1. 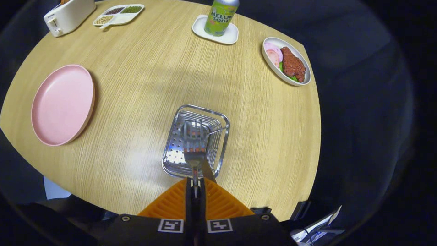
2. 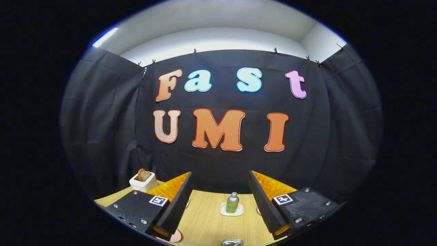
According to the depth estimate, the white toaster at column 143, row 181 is 0.459 m from the camera.
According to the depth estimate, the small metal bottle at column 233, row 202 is 0.412 m from the camera.
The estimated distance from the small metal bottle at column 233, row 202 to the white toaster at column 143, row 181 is 0.512 m.
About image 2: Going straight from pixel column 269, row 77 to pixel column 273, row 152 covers 0.612 m.
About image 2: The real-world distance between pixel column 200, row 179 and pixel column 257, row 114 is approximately 0.701 m.
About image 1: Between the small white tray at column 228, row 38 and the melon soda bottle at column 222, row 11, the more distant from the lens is the small white tray.
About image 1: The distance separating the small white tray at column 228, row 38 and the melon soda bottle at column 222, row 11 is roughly 0.108 m.
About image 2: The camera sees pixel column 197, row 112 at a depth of 0.764 m.
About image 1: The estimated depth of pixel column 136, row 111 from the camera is 0.258 m.
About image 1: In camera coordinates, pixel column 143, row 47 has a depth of 0.290 m.
